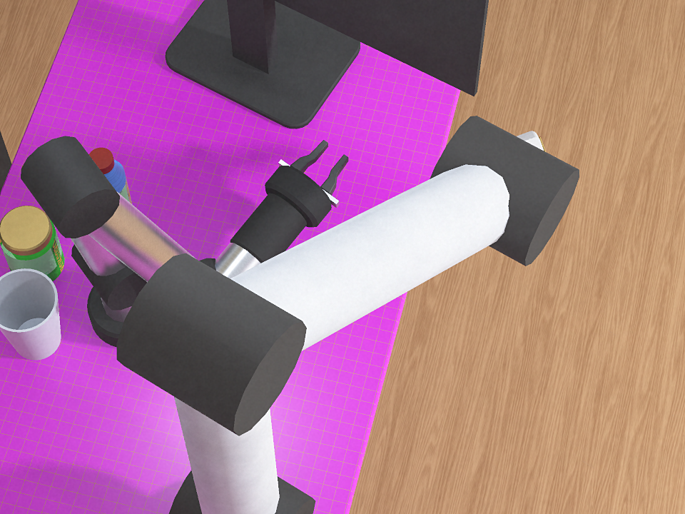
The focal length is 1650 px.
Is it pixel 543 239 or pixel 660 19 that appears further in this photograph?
pixel 660 19

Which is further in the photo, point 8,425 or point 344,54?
point 344,54

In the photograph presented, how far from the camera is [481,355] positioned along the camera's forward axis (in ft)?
9.569

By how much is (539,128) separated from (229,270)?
1.330 metres

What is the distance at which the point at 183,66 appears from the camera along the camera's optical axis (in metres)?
2.158

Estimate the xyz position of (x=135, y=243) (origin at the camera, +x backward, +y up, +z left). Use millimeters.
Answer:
(-1769, 14, 222)

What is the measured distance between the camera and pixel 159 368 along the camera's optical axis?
135.7 centimetres

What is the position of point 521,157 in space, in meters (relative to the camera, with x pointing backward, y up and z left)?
(-1.624, 0.098, -0.177)

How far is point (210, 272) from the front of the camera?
138.7 centimetres

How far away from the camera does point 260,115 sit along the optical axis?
213.4 centimetres

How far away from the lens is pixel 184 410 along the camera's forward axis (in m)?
1.443

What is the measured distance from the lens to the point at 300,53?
85.31 inches

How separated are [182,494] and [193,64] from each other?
65.2cm

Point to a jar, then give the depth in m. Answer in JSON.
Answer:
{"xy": [31, 241], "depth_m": 1.939}

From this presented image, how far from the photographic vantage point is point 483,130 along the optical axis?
1644 millimetres

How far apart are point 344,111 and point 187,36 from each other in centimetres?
23.5

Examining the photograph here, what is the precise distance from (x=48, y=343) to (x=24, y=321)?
0.223 feet

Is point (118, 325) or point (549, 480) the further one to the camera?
point (549, 480)
